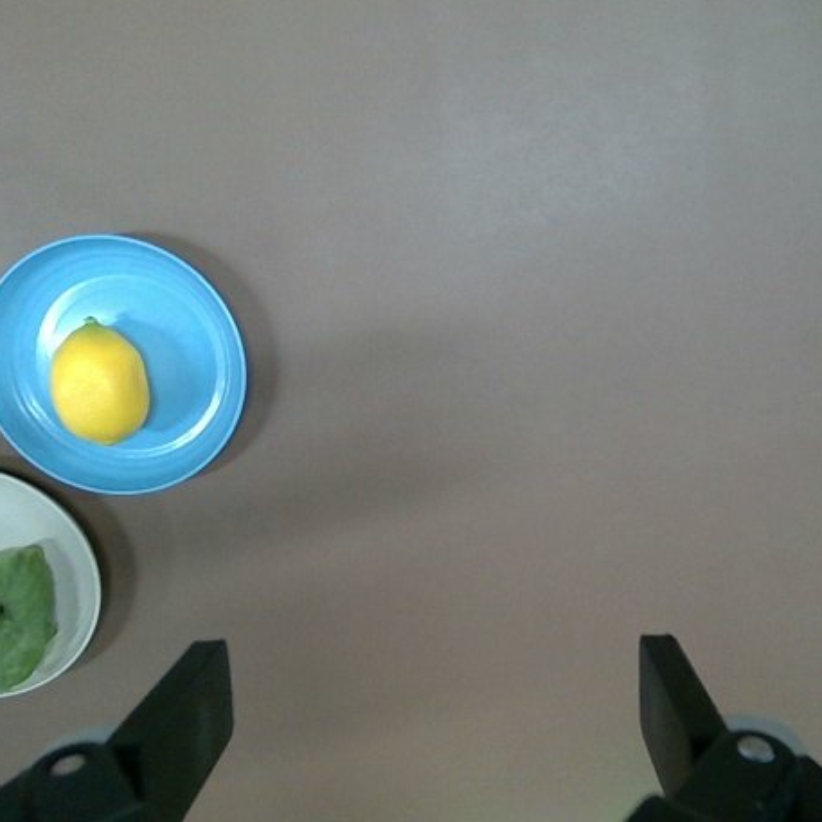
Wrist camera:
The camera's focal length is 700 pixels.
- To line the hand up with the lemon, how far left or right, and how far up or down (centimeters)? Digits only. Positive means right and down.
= [-25, -3]
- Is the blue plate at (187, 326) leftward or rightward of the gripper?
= left
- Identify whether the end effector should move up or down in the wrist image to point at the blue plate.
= up
